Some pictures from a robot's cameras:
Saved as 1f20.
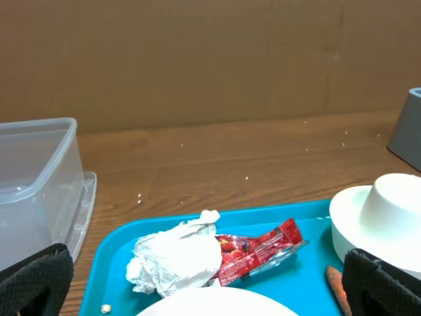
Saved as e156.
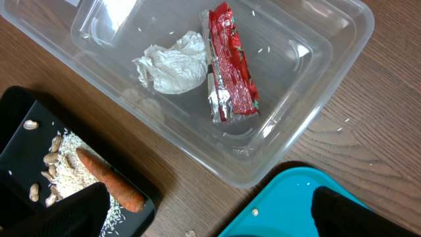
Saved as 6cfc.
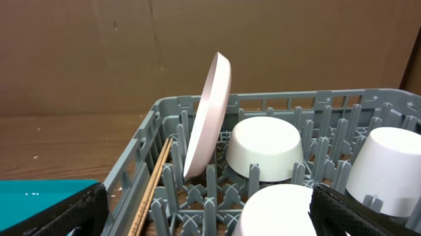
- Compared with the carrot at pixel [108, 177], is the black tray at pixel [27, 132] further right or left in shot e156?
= left
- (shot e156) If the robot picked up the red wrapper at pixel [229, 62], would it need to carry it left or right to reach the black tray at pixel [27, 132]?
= left
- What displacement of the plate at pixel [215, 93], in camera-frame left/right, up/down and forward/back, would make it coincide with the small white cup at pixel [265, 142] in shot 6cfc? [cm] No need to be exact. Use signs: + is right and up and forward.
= [+7, -6, +6]
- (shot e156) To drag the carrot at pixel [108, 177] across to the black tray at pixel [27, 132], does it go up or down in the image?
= up
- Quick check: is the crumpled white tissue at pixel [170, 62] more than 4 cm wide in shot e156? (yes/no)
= yes
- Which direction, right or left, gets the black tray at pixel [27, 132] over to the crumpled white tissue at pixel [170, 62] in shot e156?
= right
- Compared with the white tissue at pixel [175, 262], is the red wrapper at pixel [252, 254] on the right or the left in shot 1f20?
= right
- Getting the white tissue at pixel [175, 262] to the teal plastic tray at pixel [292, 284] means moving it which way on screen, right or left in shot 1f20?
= right
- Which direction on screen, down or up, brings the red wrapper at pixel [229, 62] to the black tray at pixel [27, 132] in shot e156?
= down
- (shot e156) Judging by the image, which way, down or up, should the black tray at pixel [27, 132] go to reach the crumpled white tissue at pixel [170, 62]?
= up
